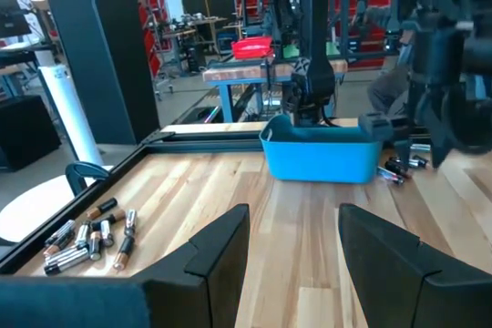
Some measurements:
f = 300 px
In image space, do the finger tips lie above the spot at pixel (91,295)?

yes

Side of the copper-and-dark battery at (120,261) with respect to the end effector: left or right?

left

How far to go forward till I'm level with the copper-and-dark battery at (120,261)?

roughly 20.7 centimetres

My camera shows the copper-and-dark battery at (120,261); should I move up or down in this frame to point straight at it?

down

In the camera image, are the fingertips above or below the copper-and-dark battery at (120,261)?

above

